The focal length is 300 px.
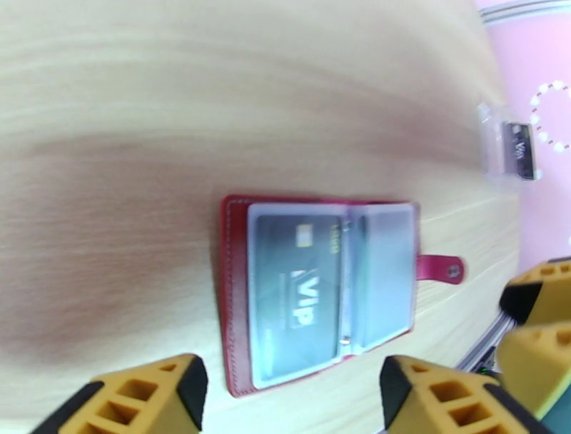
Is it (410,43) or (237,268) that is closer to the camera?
(237,268)

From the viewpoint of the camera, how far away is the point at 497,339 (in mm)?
411

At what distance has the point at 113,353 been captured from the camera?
106 mm

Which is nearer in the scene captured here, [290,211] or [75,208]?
[75,208]

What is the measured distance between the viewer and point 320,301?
156 mm

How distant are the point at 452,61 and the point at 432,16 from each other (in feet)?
0.212

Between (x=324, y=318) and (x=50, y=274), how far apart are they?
5.47 inches

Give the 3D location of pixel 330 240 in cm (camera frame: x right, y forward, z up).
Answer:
(2.3, 15.9, -0.9)

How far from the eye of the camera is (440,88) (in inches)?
10.20

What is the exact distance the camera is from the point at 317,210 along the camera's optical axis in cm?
15.4

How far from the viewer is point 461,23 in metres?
0.339

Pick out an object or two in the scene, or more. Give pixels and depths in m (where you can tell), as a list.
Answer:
- clear case [493, 135]
- dark card [300, 286]: 0.149 m
- dark-red card holder [232, 300]: 0.134 m

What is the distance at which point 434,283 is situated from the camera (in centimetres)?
24.5

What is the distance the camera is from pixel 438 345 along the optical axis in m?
0.263

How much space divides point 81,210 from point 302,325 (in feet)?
0.394

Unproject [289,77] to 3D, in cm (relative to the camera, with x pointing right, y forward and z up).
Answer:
(0.1, 15.5, 8.2)

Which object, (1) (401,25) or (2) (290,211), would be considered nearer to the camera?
(2) (290,211)

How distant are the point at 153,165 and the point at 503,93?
656 mm
